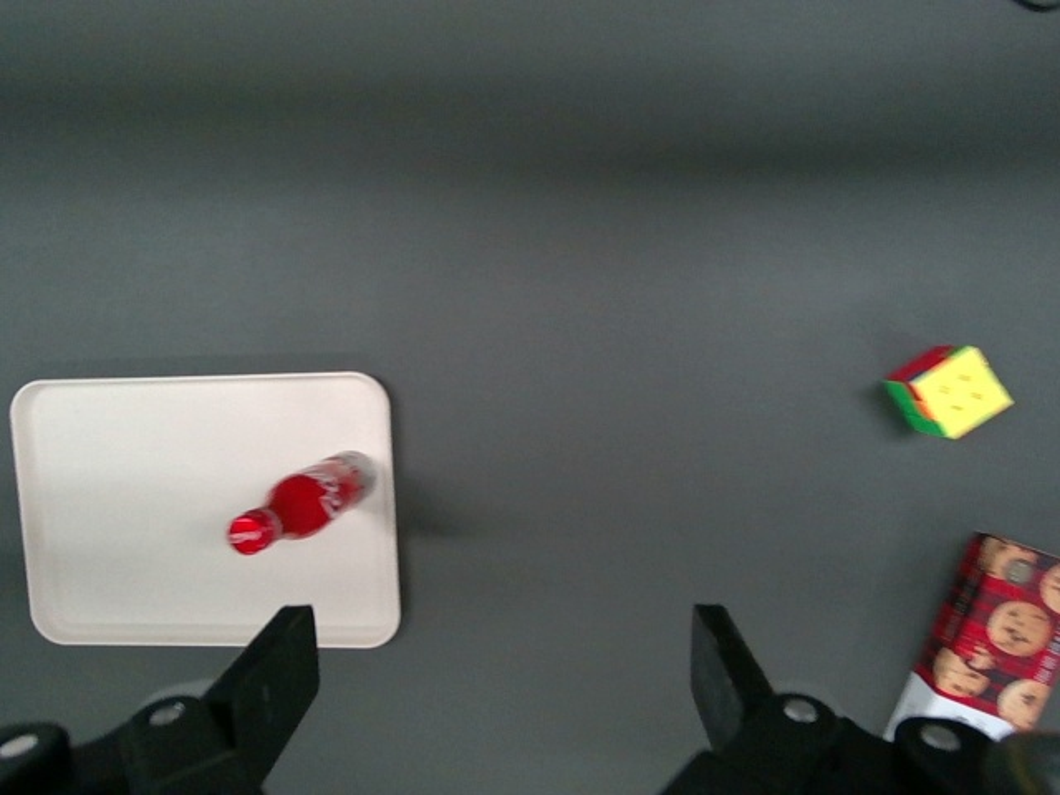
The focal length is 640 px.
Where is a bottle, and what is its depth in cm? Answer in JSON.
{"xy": [325, 489], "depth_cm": 50.4}
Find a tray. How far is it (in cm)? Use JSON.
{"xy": [138, 471], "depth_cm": 62.2}
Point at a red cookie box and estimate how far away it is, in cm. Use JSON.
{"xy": [984, 671], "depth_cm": 54.6}
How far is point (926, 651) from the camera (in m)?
0.583
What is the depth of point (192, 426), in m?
0.614
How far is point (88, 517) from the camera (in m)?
0.631
